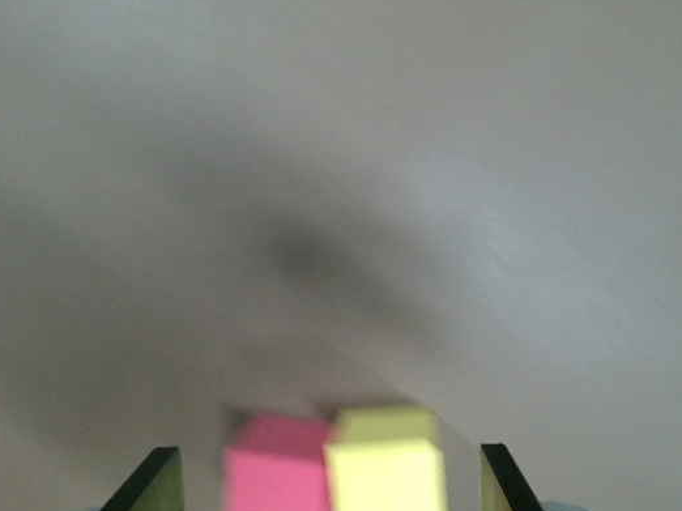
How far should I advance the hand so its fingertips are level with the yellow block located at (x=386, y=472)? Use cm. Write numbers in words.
Twelve centimetres

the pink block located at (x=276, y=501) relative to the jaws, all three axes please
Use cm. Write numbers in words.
Left: four centimetres, down: nine centimetres, forward: thirteen centimetres

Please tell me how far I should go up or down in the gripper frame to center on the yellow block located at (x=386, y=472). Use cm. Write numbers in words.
Down: seven centimetres

